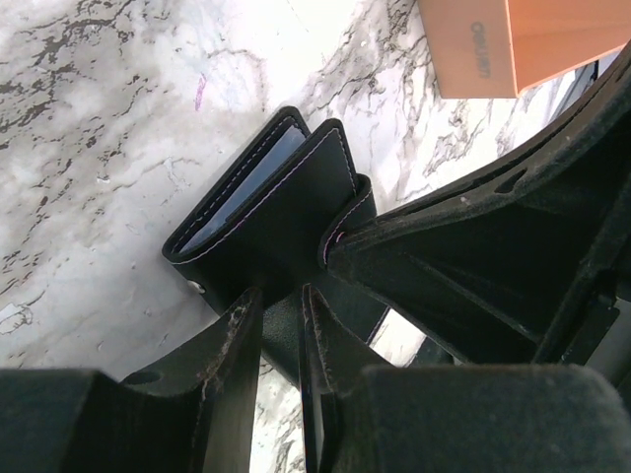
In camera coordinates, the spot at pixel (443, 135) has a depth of 27cm.
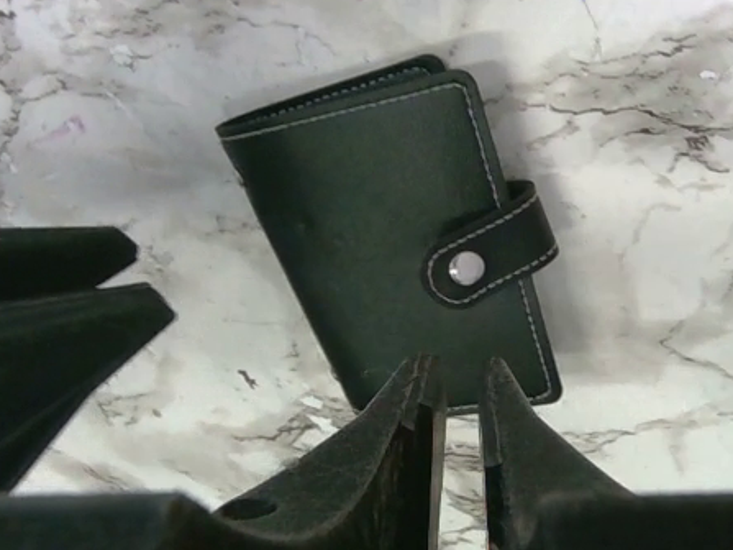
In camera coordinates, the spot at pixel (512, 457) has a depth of 9cm.
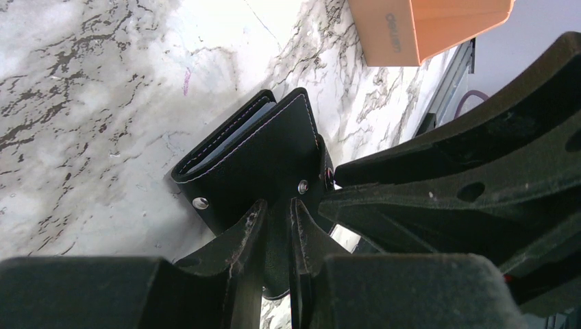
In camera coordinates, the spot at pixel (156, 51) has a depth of 11cm.
